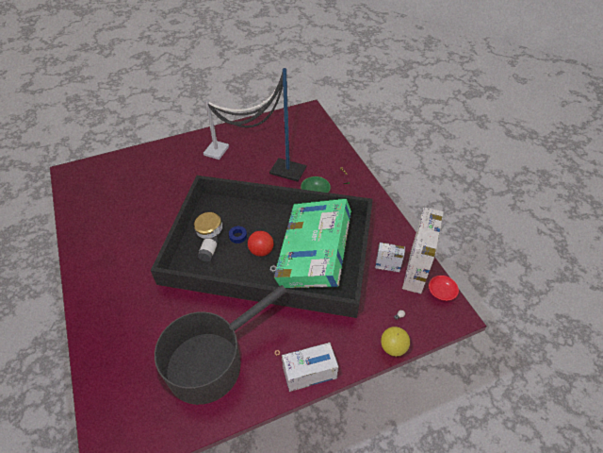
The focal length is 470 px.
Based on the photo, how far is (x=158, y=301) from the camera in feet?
4.448

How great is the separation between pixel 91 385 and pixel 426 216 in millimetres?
992

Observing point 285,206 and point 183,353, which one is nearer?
point 183,353

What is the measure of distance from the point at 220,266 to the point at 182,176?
44.4 cm

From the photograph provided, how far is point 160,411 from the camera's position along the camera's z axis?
1.155 meters

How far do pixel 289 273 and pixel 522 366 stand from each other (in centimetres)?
127.6

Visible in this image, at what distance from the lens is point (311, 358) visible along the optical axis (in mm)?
1162

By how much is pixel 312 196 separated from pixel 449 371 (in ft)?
3.389

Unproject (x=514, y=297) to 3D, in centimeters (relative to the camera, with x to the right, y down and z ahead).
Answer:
(101.6, 33.9, 222.0)

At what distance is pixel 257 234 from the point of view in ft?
4.630

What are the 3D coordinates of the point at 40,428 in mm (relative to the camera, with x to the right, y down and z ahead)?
(-1030, 799, 1844)

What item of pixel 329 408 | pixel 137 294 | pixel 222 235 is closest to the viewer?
pixel 137 294

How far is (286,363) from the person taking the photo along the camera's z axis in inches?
45.39

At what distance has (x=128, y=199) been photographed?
161.9 cm

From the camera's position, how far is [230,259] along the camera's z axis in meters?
1.449

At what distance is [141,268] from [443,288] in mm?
912

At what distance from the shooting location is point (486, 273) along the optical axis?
7.583 ft

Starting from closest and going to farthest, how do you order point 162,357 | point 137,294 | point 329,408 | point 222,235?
point 162,357
point 137,294
point 222,235
point 329,408

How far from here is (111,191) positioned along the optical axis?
1.646m

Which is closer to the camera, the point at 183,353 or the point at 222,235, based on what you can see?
the point at 183,353

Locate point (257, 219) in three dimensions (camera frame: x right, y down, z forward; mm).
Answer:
(-146, -24, 1554)

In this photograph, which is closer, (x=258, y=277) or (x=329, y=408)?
(x=258, y=277)

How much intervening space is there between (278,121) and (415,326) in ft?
3.320
